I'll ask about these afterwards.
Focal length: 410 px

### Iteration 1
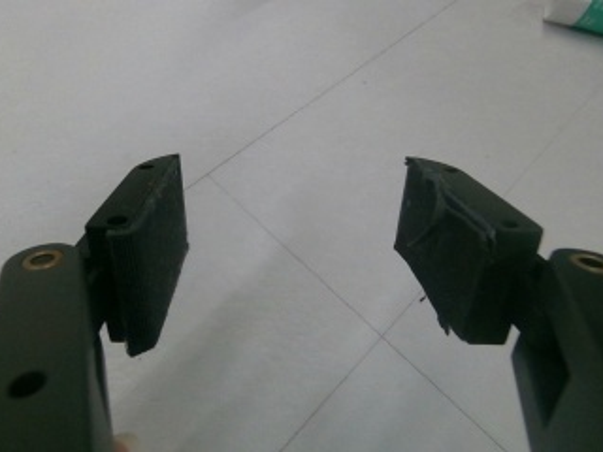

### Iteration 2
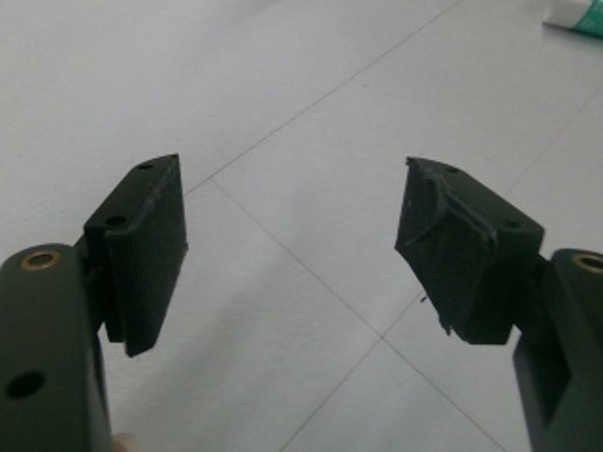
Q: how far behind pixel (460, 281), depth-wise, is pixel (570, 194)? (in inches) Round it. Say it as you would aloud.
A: four inches
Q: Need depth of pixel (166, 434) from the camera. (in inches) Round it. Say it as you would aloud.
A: five inches
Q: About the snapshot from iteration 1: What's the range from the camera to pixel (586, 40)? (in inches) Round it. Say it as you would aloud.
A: ten inches
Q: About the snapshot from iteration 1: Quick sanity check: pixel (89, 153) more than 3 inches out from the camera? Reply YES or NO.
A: YES
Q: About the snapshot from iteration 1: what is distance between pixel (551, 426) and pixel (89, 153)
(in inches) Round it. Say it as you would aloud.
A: seven inches
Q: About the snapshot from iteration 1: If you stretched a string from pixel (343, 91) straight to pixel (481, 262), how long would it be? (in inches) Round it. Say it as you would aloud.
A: six inches
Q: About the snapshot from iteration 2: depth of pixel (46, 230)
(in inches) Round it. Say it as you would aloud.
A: six inches
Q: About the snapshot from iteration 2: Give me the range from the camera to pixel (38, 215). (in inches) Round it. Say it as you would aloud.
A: six inches
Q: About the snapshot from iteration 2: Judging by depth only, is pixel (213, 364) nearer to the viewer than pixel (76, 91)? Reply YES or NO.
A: YES
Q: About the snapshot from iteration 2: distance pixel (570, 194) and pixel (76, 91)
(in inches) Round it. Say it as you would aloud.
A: nine inches
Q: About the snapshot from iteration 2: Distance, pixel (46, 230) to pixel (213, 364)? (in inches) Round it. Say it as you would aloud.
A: three inches
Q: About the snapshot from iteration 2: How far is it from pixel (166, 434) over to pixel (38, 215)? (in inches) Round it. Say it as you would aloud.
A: four inches
